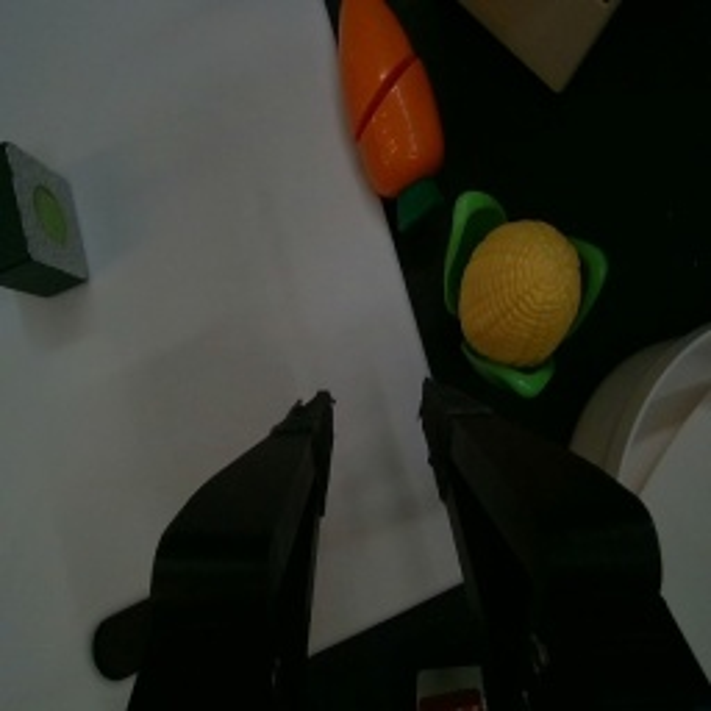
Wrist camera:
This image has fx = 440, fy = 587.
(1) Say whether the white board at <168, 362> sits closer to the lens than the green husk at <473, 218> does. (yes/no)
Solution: no
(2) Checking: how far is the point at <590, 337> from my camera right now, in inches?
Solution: Maybe 7.7in.
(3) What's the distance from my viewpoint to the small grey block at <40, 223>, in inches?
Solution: Its depth is about 6.9in.
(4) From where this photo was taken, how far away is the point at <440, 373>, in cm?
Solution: Estimated at 19.8cm.
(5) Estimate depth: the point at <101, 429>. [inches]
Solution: Approximately 7.9in.
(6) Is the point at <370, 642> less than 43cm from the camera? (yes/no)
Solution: yes
